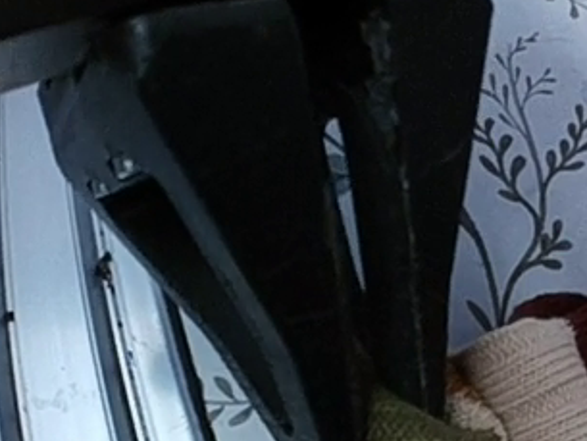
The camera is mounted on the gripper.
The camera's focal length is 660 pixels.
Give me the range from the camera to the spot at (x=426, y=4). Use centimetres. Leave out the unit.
8.0

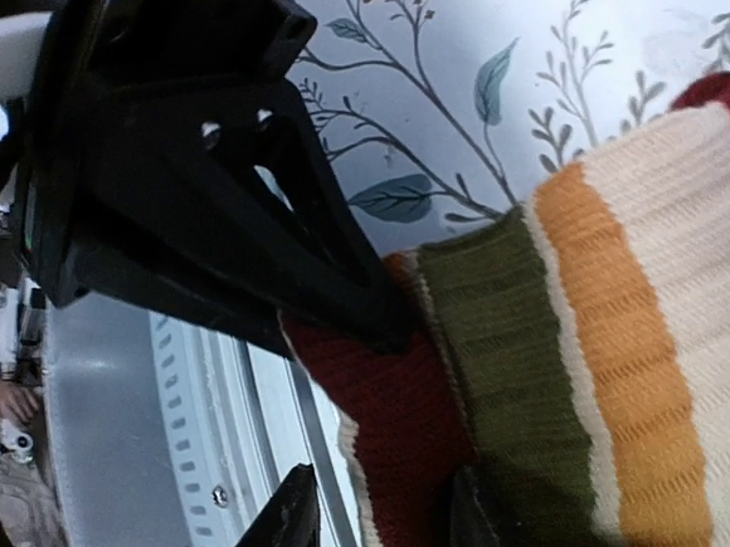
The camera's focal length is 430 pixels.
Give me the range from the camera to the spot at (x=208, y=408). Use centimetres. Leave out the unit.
17.6

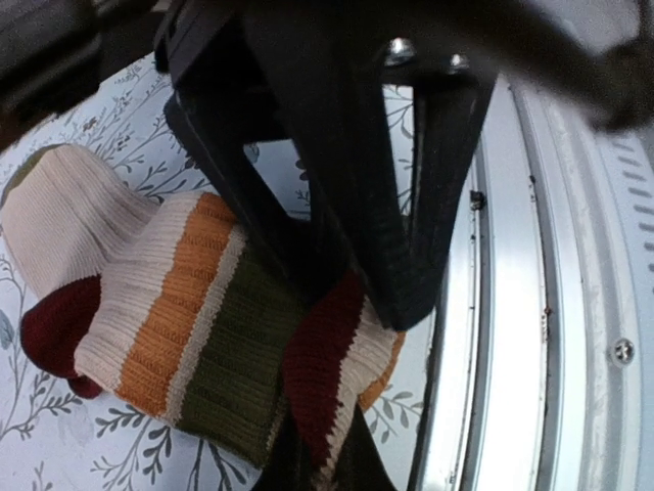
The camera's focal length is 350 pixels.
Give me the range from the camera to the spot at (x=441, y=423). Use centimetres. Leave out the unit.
9.9

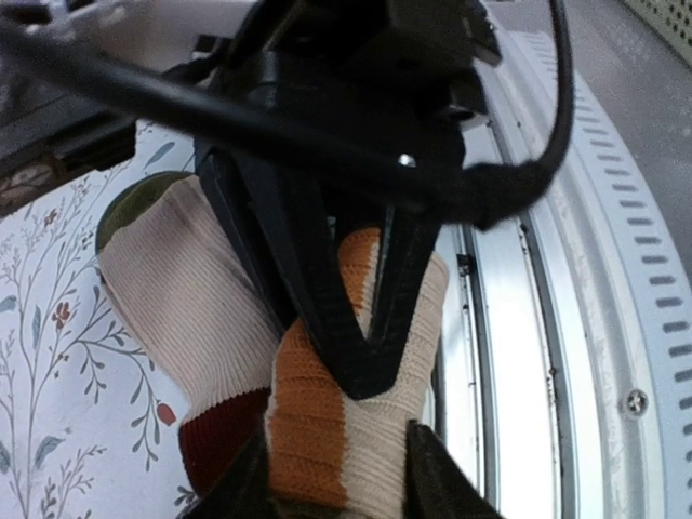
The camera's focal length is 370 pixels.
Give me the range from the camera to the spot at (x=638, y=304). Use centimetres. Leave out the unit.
12.0

